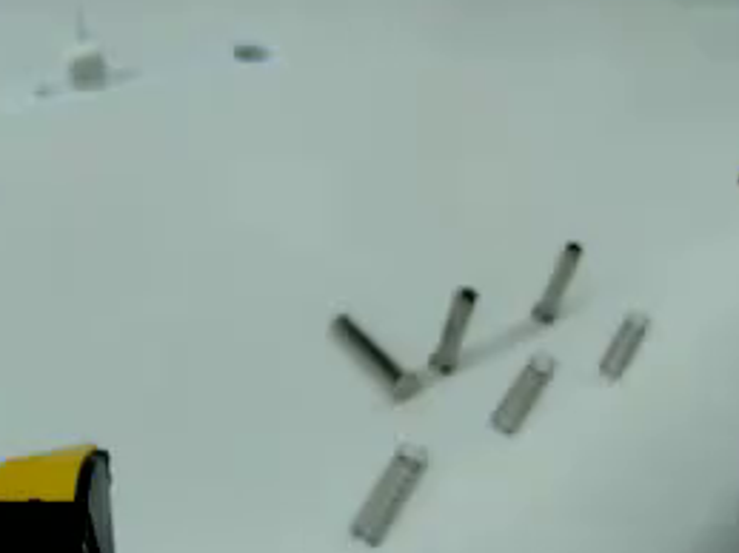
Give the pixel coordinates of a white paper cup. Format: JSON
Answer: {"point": null}
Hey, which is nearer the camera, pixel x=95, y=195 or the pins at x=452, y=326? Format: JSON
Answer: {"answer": "pins at x=452, y=326"}
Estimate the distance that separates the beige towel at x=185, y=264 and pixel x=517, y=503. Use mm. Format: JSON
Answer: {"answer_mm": null}
